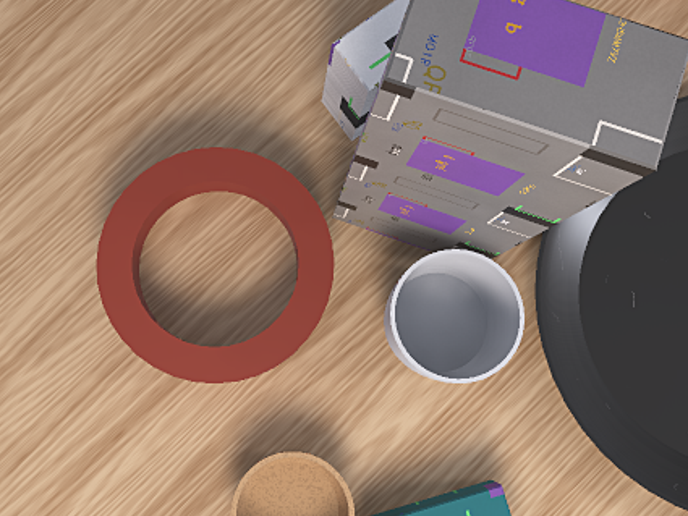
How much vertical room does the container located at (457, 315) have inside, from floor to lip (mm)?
Approx. 48mm.
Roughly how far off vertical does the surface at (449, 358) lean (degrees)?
Approx. 90°.
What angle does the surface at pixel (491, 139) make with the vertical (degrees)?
Approx. 0°.
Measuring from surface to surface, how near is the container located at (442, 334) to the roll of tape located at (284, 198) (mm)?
Approx. 26mm.
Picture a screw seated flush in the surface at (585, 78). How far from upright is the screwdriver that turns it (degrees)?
Approx. 0°.
